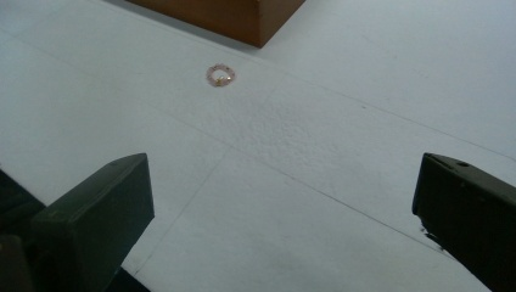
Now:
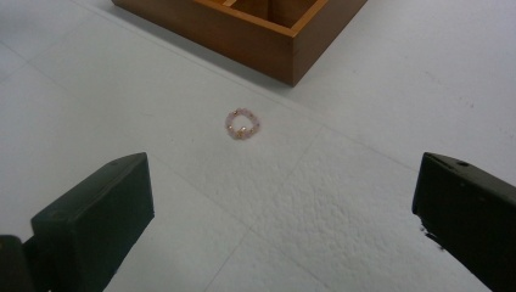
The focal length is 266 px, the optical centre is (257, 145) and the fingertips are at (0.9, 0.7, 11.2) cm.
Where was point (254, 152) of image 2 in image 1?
[231, 94]
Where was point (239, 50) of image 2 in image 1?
[214, 20]
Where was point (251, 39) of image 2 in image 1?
[225, 7]
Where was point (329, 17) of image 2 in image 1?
out of view
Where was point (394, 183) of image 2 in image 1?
[342, 108]
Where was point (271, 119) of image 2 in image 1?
[243, 71]
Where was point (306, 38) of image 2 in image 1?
[270, 4]
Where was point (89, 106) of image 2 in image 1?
[82, 69]
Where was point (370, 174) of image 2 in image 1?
[323, 104]
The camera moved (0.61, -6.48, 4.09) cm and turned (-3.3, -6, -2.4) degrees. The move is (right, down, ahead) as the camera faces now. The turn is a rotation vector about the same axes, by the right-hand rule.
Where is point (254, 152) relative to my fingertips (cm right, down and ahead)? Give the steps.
Match in image 1: (231, 94)
Lens distortion: small
Corrected for the turn = (231, 94) rotated by (3.3, 6, 2.4) degrees = (261, 78)
Shift in y = 78 - 152 = -74 px
Pixels from centre = 78 - 145 = -67 px
Depth = (focal length * move down - pixels from centre * move ahead) / shift = (266 * (-6.48) - (-67) * 4.09) / (-74) = (-1723.68 - (-274.03)) / (-74) = -1449.65 / (-74) = 19.6 cm
Right of the camera = (x - centre x) * depth / focal length = (254 - 257) * 19.6 / 266 = -0.2 cm
Down from the camera = (y - centre y) * depth / focal length = (152 - 145) * 19.6 / 266 = 0.5 cm
Offset = (right, down, depth) - fingertips = (-0.2, 0.5, 19.6) - (0.9, 0.7, 11.2) = (-1.1, -0.2, 8.4) cm
Between the fingers? no
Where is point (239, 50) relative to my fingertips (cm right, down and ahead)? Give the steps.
Match in image 1: (214, 20)
Lens distortion: small
Corrected for the turn = (214, 20) rotated by (3.3, 6, 2.4) degrees = (247, 1)
Shift in y = 1 - 50 = -49 px
Pixels from centre = 1 - 145 = -144 px
Depth = (focal length * move down - pixels from centre * move ahead) / shift = (266 * (-6.48) - (-144) * 4.09) / (-49) = (-1723.68 - (-588.96)) / (-49) = -1134.72 / (-49) = 23.2 cm
Right of the camera = (x - centre x) * depth / focal length = (239 - 257) * 23.2 / 266 = -1.6 cm
Down from the camera = (y - centre y) * depth / focal length = (50 - 145) * 23.2 / 266 = -8.3 cm
Offset = (right, down, depth) - fingertips = (-1.6, -8.3, 23.2) - (0.9, 0.7, 11.2) = (-2.5, -9.0, 12.0) cm
Between the fingers? no
